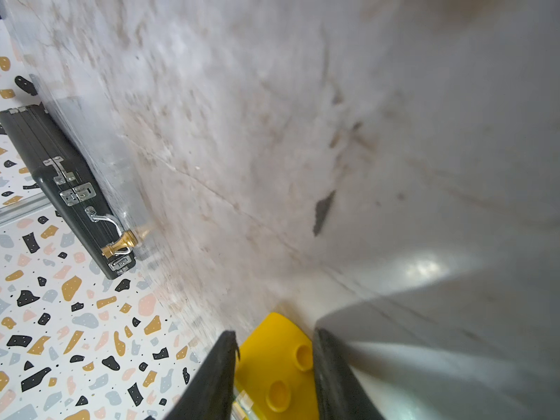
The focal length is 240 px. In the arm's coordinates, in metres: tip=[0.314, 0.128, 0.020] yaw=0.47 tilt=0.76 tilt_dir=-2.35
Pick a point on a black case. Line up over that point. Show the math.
Black case: at (55, 163)
Going straight down, the gripper lands at: (298, 317)
Error right in the image ≈ -0.419 m
Error up in the image ≈ -0.072 m, after correcting for the viewing angle (in raw pixels, the point is above the landing spot)
Image right, in the arm's axes = (cos(yaw), sin(yaw)) = (cos(0.47), sin(0.47)) = (0.892, 0.453)
Image up, in the arm's axes = (-sin(yaw), cos(yaw)) = (-0.453, 0.892)
Move = error right · image right + error up · image up = -0.419 · (0.892, 0.453) + (-0.072) · (-0.453, 0.892) = (-0.341, -0.254) m
Target = tip + move = (0.314, 0.128) + (-0.341, -0.254) = (-0.027, -0.126) m
Length of the move = √((-0.341)² + (-0.254)²) = 0.425 m
Lined up before moving (within 0.02 m)? 0.425 ≥ 0.02, so no
